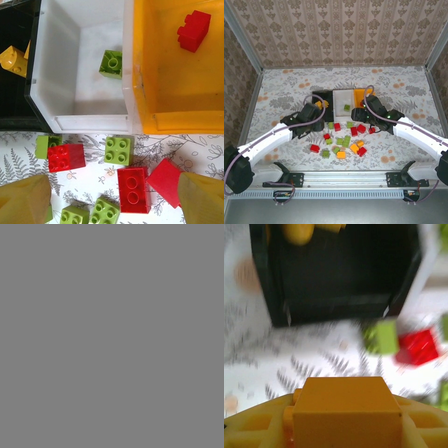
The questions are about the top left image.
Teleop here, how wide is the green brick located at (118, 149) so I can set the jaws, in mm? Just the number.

34

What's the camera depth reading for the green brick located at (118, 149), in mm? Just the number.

228

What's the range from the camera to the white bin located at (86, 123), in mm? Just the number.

227

